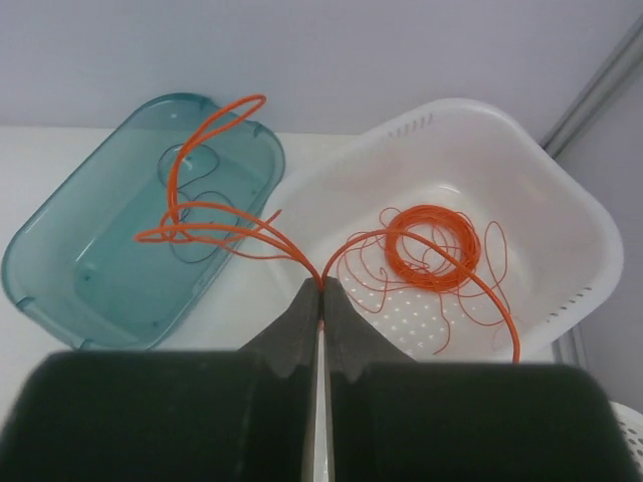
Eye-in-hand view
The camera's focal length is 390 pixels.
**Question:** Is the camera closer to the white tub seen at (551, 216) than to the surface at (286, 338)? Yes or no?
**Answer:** no

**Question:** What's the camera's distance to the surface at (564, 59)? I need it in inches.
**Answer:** ~19.6 inches

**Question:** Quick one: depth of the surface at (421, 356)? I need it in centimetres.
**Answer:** ~50.4 centimetres

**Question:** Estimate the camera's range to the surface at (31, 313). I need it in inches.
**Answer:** ~18.0 inches

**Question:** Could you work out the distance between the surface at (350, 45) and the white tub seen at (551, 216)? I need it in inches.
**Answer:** ~13.0 inches

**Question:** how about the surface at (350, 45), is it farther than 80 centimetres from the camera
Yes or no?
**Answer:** no

